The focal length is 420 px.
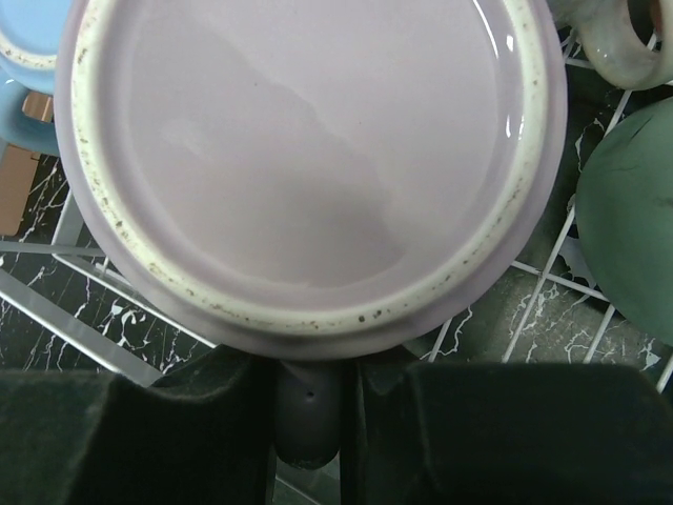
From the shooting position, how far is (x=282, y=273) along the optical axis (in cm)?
8.0

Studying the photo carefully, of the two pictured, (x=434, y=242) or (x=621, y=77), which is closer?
(x=434, y=242)

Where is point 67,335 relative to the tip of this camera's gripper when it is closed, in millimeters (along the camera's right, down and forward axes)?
(-96, 14, 9)

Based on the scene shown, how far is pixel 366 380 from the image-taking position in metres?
0.075

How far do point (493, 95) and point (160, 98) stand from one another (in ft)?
0.214

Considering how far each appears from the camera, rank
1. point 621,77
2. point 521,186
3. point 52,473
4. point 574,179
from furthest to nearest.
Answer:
point 574,179, point 621,77, point 521,186, point 52,473

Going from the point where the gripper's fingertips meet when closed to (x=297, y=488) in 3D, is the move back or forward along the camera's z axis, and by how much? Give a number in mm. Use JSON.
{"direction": "forward", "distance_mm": 82}

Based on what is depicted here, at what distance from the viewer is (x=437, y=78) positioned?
8.0 cm

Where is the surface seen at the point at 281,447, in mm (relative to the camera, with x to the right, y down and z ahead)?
(-13, 45, 97)

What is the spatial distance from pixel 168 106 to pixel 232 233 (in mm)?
28

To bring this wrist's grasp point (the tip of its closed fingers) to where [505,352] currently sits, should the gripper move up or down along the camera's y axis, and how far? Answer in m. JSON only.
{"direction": "down", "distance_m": 0.032}

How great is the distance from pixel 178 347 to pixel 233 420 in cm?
22.5

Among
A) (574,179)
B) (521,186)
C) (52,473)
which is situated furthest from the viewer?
(574,179)

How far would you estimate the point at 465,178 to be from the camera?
7.9 cm

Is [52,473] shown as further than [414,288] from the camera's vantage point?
No

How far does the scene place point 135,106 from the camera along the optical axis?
0.266ft

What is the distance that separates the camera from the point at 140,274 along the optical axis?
0.261 ft

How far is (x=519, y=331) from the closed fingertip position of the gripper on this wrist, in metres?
0.115

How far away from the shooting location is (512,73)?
0.078 metres

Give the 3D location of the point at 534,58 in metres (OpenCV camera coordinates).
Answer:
(0.037, -0.037, 0.077)

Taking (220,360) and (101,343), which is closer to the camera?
(220,360)

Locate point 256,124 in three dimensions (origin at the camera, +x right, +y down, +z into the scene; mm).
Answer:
(-16, -26, 81)

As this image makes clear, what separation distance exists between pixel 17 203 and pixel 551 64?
371 mm

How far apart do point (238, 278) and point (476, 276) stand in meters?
0.046

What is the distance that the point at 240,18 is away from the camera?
82 millimetres

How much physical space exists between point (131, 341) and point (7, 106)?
0.567ft

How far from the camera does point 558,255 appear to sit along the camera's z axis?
0.666 ft
